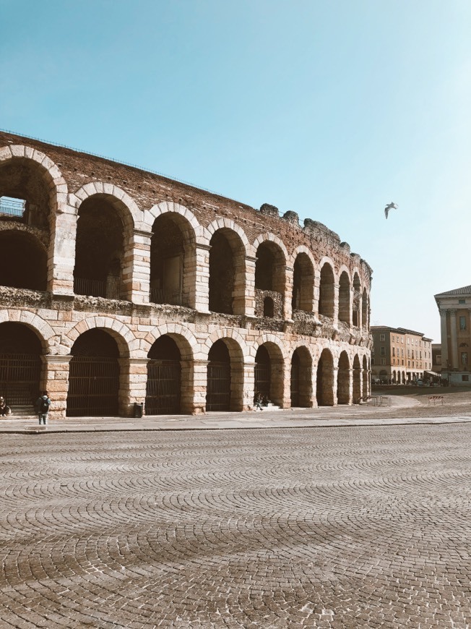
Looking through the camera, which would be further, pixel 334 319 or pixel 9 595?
pixel 334 319

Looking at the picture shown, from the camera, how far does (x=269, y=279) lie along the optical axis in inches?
1204

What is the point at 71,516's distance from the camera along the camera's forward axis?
6.66 metres

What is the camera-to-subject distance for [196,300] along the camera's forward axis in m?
24.2

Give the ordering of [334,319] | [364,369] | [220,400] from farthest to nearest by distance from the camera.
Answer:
[364,369]
[334,319]
[220,400]

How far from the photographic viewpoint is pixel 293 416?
2464cm

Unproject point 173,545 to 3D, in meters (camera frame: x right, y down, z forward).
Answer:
(-0.67, 2.52, 5.58)

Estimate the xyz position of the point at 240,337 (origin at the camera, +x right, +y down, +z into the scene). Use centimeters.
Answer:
(24, 119, 2605)

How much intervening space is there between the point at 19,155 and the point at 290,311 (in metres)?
16.1

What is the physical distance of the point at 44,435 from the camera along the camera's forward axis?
1566cm

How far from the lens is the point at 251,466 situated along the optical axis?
1058 centimetres

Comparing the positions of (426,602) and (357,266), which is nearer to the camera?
(426,602)

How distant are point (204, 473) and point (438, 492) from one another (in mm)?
4146

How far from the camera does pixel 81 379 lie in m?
22.4

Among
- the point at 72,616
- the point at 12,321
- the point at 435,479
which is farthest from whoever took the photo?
the point at 12,321

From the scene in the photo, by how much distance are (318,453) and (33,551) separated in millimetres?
8493

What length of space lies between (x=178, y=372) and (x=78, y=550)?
19.7 m

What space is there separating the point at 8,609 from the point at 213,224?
22.3m

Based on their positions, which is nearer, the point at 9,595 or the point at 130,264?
the point at 9,595

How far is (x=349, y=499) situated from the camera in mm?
7895

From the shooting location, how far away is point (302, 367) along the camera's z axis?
31453 millimetres

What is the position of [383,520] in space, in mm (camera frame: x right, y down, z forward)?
(1946, 2717, 6742)

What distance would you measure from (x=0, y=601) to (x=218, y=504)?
11.9 feet
